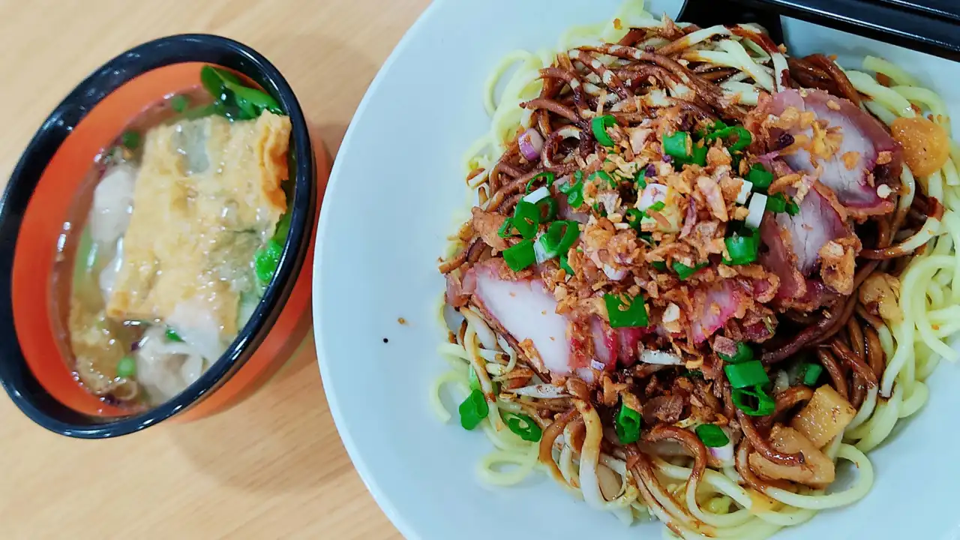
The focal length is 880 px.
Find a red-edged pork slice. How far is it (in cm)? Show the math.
Position in the image: (847, 151)
Edge pixels: (793, 89), (893, 208)
Size in pixels = sqrt((893 - 793)^2 + (208 - 89)^2) = 155 px
True size: about 4.1 cm
Depth = focal length * true size / size in pixels = 880 * 4.1 / 155 = 23.3 cm
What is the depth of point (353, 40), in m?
0.31
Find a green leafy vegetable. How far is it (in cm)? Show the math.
Position in the image: (236, 94)
Edge pixels: (199, 75), (282, 113)
Size in pixels = sqrt((282 - 199)^2 + (113 - 75)^2) = 91 px
True size: about 3.0 cm
Depth = focal length * true size / size in pixels = 880 * 3.0 / 91 = 29.0 cm
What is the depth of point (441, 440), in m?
0.26
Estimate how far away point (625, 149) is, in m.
0.23
